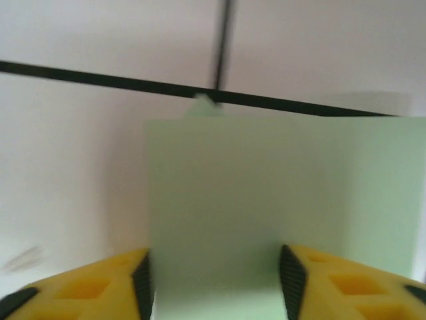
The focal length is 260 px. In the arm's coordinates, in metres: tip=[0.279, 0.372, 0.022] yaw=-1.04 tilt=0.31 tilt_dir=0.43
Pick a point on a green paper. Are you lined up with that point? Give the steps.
Green paper: pixel (267, 200)
Where the gripper would land: (217, 249)
Error right in the image: about 0.018 m
Error up in the image: about 0.019 m
Image right, in the arm's axes = (cos(yaw), sin(yaw)) = (cos(-1.04), sin(-1.04)) = (0.506, -0.862)
Image up, in the arm's axes = (-sin(yaw), cos(yaw)) = (0.862, 0.506)
Move = error right * image right + error up * image up = 0.018 * (0.506, -0.862) + 0.019 * (0.862, 0.506) = (0.025, -0.006) m
New position = tip + move = (0.279, 0.372) + (0.025, -0.006) = (0.304, 0.366) m
Length of the move = sqrt(0.025^2 + (-0.006)^2) = 0.026 m
Lined up (within 0.02 m)? 0.026 >= 0.02, so no
